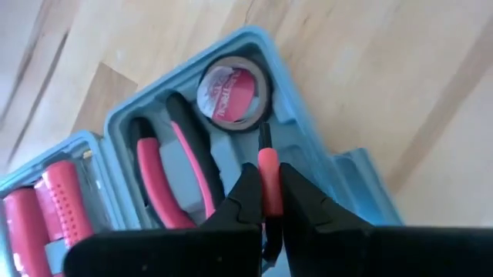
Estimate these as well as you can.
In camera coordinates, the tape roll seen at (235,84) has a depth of 0.137 meters.
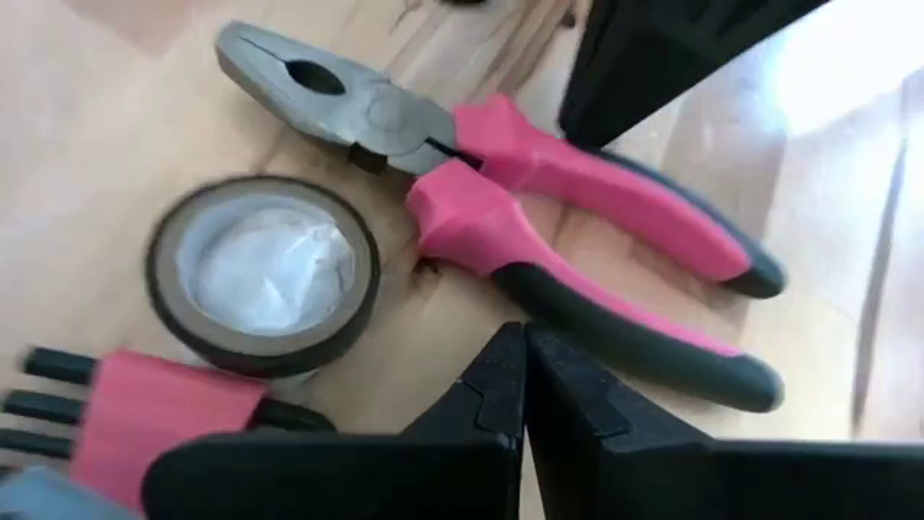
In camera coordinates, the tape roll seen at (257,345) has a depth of 0.085 meters.
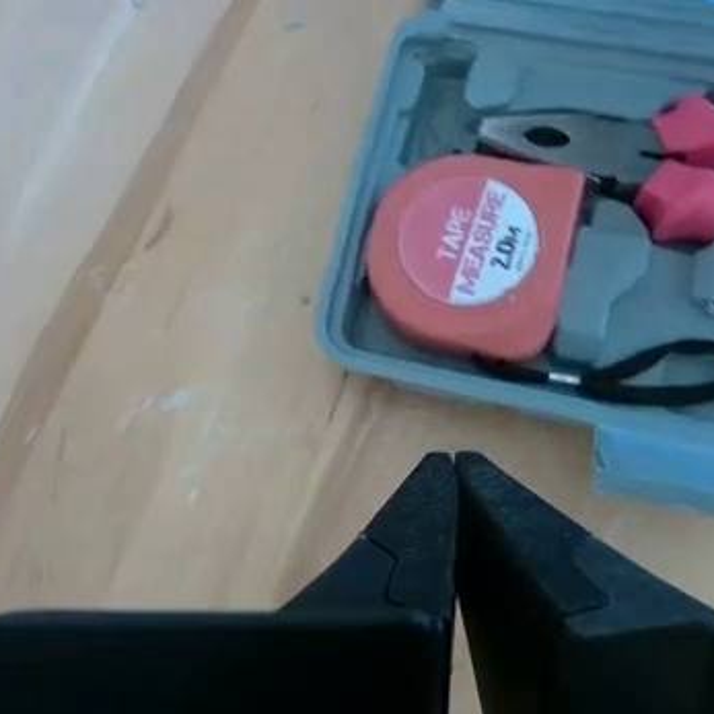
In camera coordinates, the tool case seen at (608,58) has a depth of 0.216 meters.
